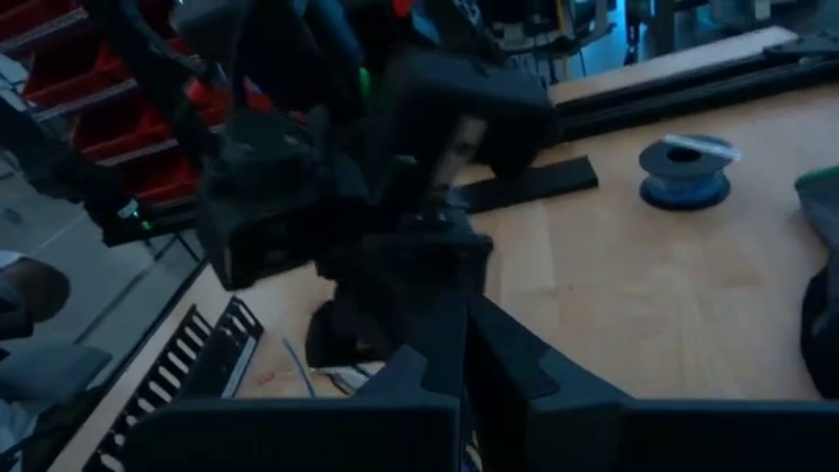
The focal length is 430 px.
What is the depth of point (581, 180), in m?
0.415
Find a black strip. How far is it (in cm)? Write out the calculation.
Pixel: (564, 177)
Opposite edges: (462, 199), (593, 170)
Size in pixels = sqrt((593 - 462)^2 + (199 - 170)^2) = 134 px
Real size: about 13.5 cm
Distance = focal length * real size / size in pixels = 430 * 13.5 / 134 = 43.3 cm
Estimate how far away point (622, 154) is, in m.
0.443
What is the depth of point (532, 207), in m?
0.419
